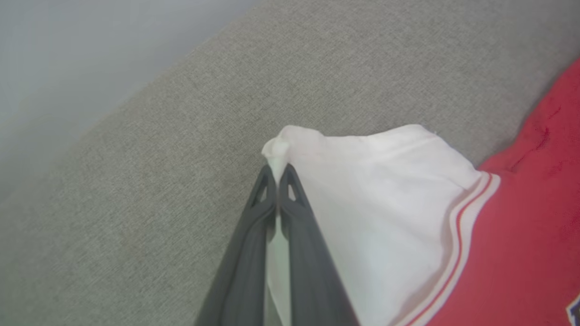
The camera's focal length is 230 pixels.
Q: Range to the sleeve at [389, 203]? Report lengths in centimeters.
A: I'd say 14.8 cm.
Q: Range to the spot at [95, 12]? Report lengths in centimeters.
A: I'd say 22.9 cm.
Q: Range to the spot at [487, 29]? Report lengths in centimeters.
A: I'd say 18.1 cm.
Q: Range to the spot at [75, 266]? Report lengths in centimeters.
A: I'd say 15.9 cm.
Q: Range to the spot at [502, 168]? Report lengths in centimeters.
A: I'd say 15.1 cm.
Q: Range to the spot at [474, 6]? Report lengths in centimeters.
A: I'd say 18.7 cm.
